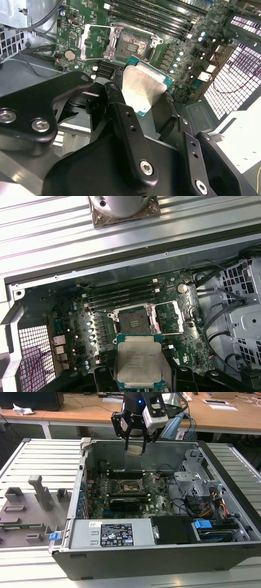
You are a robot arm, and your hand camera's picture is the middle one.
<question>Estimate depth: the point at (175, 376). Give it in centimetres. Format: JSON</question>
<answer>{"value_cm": 10}</answer>
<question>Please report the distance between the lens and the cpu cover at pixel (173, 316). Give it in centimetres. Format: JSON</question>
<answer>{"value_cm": 34}</answer>
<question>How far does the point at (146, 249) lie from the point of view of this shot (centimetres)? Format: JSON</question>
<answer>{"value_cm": 20}</answer>
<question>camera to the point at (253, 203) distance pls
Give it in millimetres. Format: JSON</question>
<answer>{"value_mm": 372}</answer>
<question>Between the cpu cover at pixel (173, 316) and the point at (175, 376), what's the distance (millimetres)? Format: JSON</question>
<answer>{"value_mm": 241}</answer>
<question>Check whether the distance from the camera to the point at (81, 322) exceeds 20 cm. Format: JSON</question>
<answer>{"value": true}</answer>
